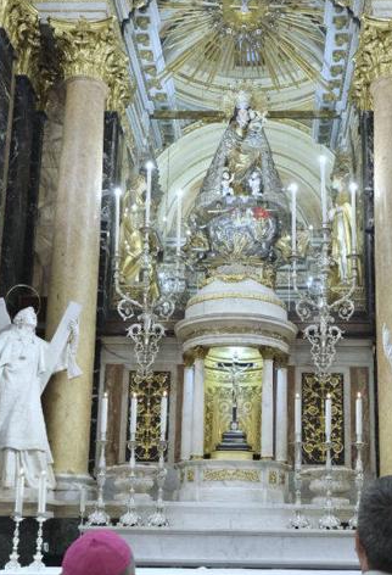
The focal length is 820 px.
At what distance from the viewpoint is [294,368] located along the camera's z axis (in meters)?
10.2

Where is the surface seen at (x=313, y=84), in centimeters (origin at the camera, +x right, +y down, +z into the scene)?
(244, -416, 1722)

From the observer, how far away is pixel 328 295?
10531 millimetres

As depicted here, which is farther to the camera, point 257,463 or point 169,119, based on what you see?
point 169,119

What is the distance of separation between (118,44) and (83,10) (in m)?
0.62

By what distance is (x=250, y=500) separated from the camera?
27.9ft

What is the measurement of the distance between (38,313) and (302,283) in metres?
4.31

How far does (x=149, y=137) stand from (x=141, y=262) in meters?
5.63

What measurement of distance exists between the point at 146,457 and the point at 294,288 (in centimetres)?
302

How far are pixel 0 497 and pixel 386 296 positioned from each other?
15.7 ft

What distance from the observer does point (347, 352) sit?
1028 cm

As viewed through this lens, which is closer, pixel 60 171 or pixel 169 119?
pixel 60 171

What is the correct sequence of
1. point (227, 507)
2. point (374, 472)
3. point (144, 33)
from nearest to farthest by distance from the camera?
1. point (227, 507)
2. point (374, 472)
3. point (144, 33)

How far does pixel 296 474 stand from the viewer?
798 centimetres

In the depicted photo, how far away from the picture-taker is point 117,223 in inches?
441

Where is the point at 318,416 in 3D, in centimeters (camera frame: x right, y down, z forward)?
(153, 160, 1004)

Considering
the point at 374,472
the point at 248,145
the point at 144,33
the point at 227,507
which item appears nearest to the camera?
the point at 227,507

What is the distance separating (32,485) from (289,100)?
11805 mm

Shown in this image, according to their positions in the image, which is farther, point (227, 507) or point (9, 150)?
point (9, 150)

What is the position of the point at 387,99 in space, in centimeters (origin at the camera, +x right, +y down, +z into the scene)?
(237, -231, 1021)

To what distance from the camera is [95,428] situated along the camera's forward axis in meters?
10.1

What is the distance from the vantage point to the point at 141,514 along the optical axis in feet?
27.9

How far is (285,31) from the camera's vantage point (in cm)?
1636
